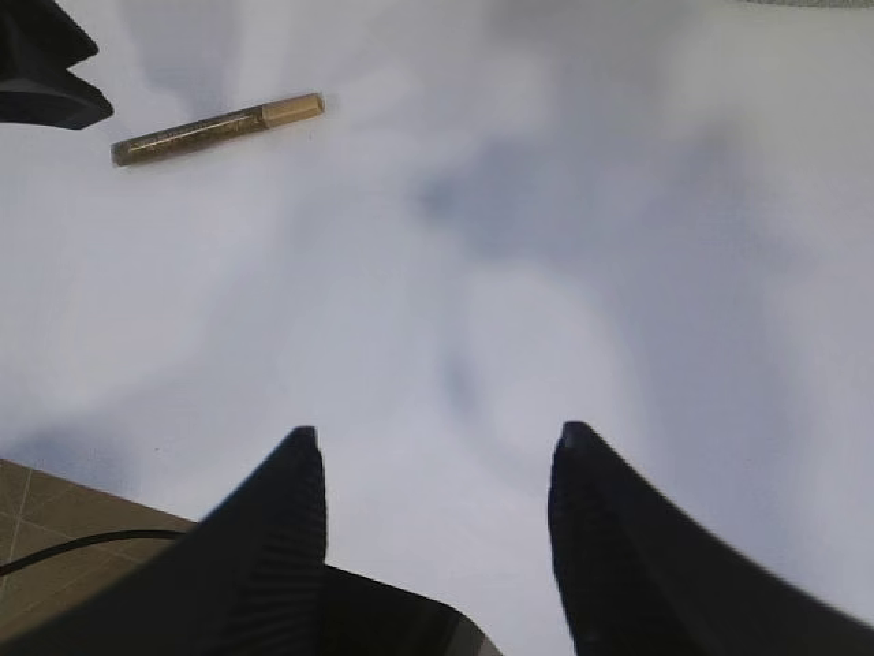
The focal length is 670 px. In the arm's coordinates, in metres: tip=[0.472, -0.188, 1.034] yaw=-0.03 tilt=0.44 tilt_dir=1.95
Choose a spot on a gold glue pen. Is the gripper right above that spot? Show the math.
Gold glue pen: pixel (198, 135)
Going straight down, the gripper lands at: (509, 338)
Offset right in the picture ≈ -0.177 m
Offset up in the picture ≈ 0.116 m
Picture right, in the arm's axes = (cos(yaw), sin(yaw)) = (cos(-0.03), sin(-0.03)) = (1.000, -0.030)
Picture up, in the arm's axes = (-sin(yaw), cos(yaw)) = (0.030, 1.000)
Move = offset right · picture right + offset up · picture up = -0.177 · (1.000, -0.030) + 0.116 · (0.030, 1.000) = (-0.174, 0.121) m
New position = tip + move = (0.472, -0.188) + (-0.174, 0.121) = (0.298, -0.067) m
Length of the move = √((-0.174)² + 0.121²) = 0.212 m
Lined up (within 0.02 m)? 0.212 ≥ 0.02, so no
